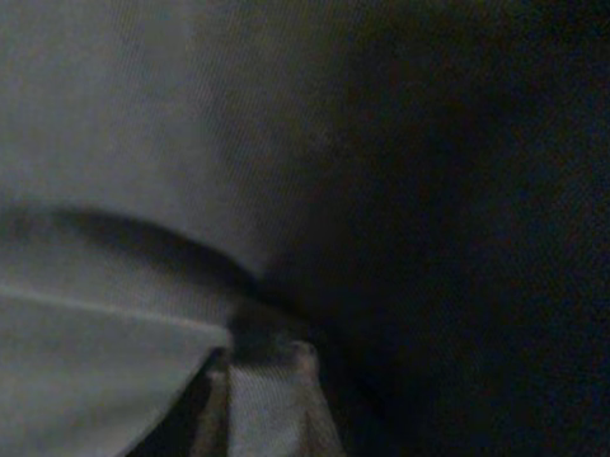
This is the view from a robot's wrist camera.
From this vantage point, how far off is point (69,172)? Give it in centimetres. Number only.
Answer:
12.0
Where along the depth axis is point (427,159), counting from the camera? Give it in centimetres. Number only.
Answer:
9.9
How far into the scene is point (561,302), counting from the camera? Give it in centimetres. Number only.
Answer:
9.7
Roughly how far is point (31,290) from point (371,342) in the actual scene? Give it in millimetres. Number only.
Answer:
114
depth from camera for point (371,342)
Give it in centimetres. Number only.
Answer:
10.7
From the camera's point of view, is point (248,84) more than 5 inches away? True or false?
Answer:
False.
